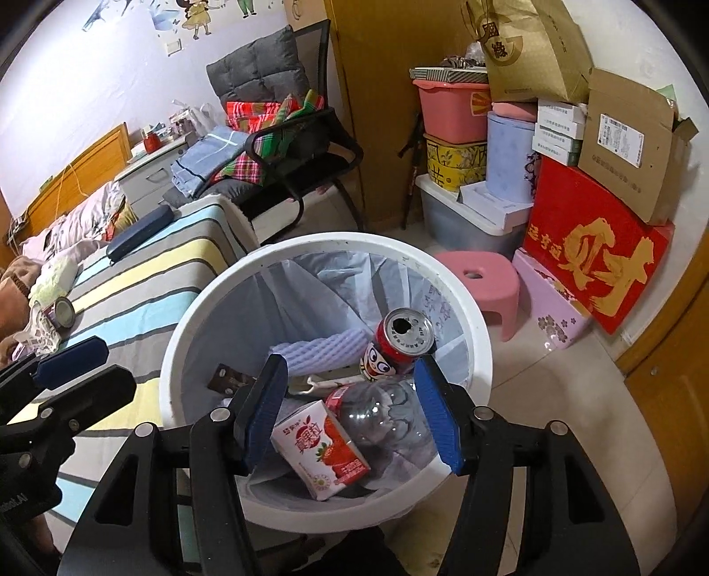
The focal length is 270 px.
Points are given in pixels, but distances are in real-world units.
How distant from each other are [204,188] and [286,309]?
1.648 ft

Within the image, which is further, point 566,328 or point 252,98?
point 252,98

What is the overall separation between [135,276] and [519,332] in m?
0.89

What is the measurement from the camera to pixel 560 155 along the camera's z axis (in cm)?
41.3

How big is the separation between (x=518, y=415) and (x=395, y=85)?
1013 millimetres

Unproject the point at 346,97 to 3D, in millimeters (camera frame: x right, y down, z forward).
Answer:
(-3, -595, 671)

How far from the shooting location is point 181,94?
939mm

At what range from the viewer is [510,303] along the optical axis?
0.59 m

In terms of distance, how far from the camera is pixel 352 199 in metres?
0.94

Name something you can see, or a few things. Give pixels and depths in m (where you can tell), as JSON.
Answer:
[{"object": "red can", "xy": [399, 341], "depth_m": 0.216}, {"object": "pink milk carton", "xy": [321, 448], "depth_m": 0.174}, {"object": "clear plastic bottle", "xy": [386, 417]}, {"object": "brown wrapper", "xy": [231, 380], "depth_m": 0.216}, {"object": "small tin", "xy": [62, 313]}, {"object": "bin", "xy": [177, 355], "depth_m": 0.177}]

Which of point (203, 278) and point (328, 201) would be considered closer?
point (203, 278)

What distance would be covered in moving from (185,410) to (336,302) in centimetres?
18.3

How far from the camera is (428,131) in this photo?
74.5 cm

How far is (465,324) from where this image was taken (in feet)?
0.55

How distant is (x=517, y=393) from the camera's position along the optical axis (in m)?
0.57

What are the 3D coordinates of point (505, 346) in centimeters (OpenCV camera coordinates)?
(44.3, 14.9, 66.3)

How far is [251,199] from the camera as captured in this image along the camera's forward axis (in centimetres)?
59.8

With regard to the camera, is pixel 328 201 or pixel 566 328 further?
pixel 328 201
